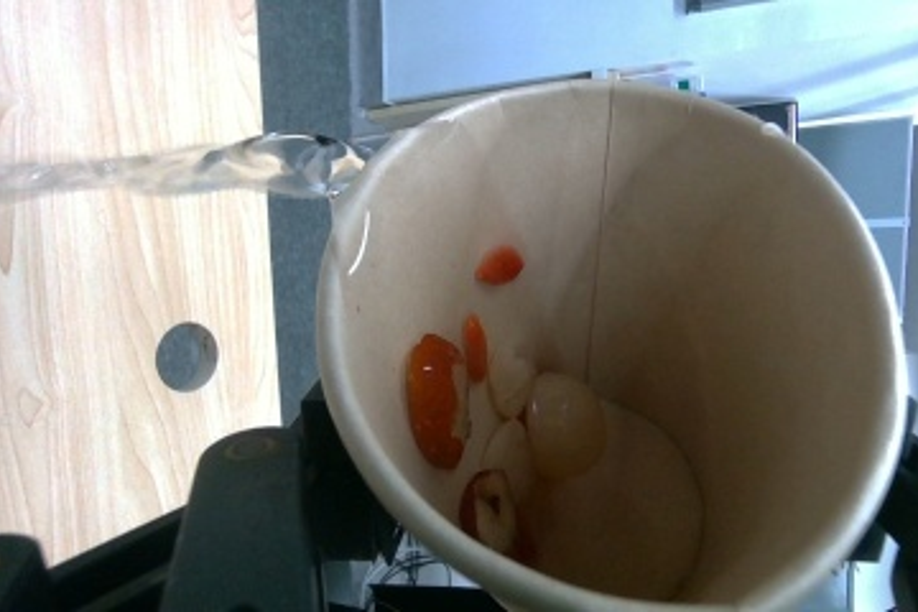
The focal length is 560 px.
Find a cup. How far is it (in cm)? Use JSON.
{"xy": [605, 345], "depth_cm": 15.7}
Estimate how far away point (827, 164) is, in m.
1.831
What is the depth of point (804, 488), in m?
0.079
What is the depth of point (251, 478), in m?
0.063
